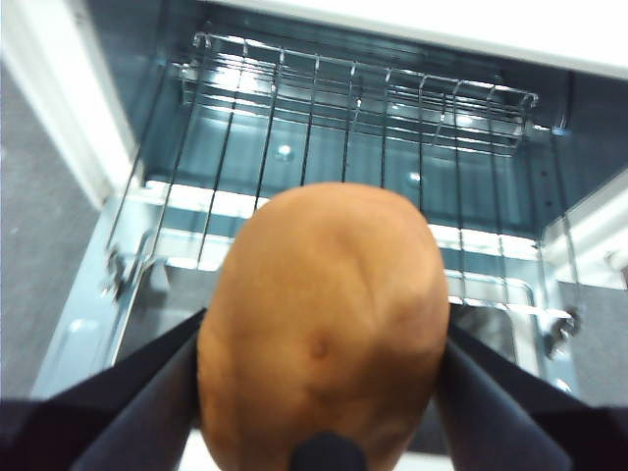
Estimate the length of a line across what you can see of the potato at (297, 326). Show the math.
Physical size ≈ 5.6 cm
Edge pixels: (200, 326), (447, 326)
Size in the image = 447 - 200 = 247 px
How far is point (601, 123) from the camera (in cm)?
24.9
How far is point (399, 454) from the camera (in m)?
0.10
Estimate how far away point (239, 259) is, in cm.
9.4
